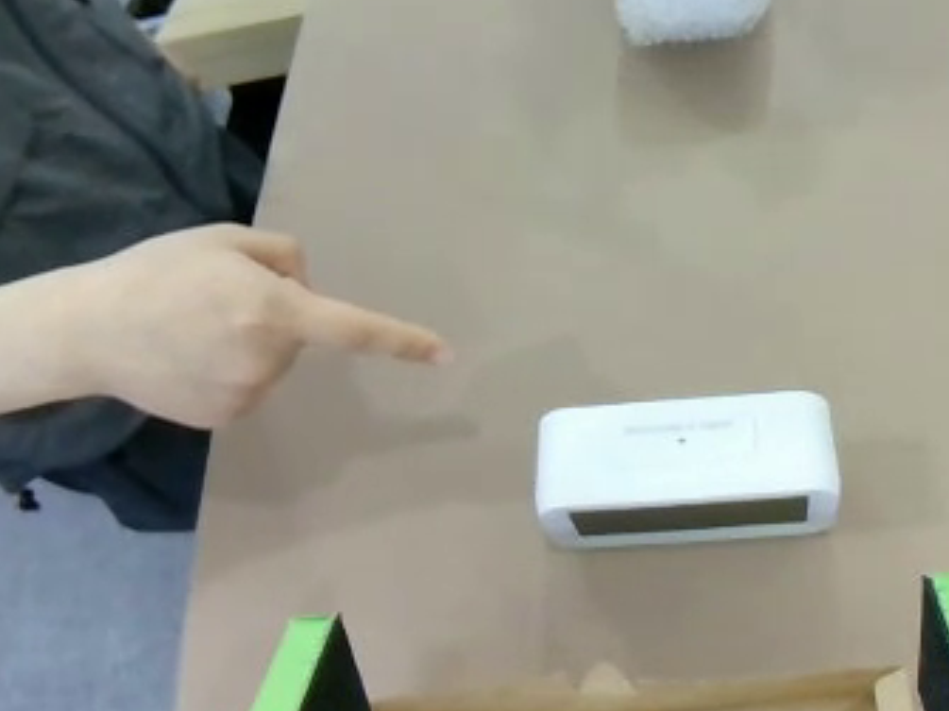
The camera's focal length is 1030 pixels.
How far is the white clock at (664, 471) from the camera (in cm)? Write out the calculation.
True size ≈ 13.2 cm
Endpoints: (537, 479), (837, 461)
Apparent size = √((837 - 537)² + (479 - 461)²) = 301 px
Depth = focal length × true size / apparent size = 1030 × 13.2 / 301 = 45.2 cm
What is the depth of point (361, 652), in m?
0.495
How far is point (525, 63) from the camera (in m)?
0.650
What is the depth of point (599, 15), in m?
0.661
